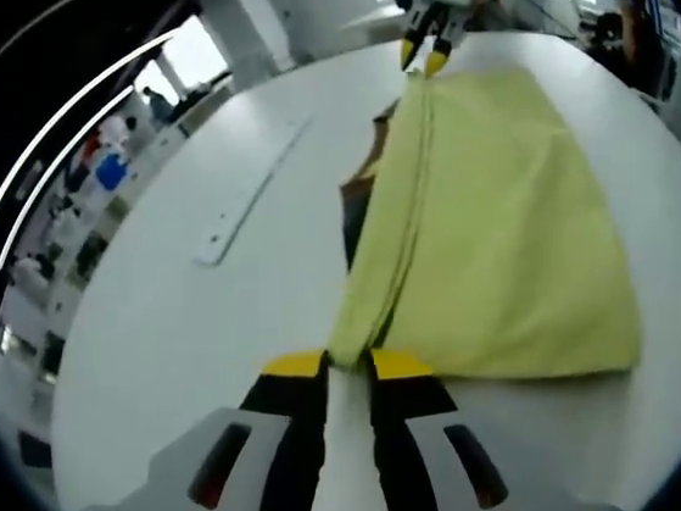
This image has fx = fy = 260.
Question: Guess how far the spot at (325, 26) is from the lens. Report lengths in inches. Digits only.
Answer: 114.8

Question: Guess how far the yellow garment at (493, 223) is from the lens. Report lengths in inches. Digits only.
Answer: 5.5

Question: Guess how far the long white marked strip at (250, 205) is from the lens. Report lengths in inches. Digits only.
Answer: 10.8

